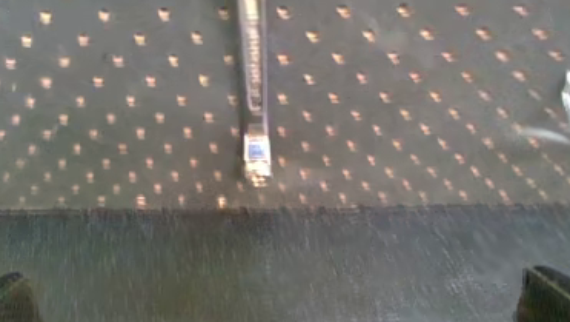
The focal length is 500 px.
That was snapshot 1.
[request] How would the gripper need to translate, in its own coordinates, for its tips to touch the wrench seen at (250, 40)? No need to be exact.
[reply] left: 16 millimetres, then up: 7 millimetres, then forward: 140 millimetres
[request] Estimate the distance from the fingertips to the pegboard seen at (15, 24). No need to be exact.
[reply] 184 millimetres
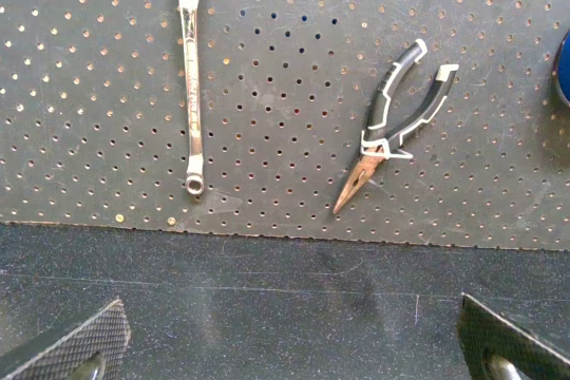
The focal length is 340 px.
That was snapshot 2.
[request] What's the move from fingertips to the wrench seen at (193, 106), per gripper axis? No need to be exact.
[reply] left: 95 millimetres, then up: 6 millimetres, then forward: 228 millimetres
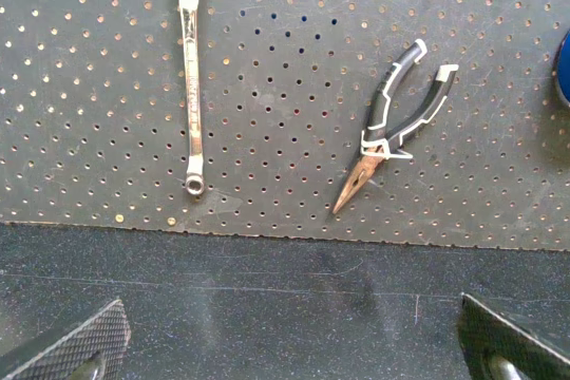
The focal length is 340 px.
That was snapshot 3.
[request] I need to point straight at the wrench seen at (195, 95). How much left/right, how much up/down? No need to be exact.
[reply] left: 93 millimetres, then up: 15 millimetres
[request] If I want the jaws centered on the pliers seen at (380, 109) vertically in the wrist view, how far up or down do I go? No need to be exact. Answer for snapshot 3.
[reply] up: 2 millimetres
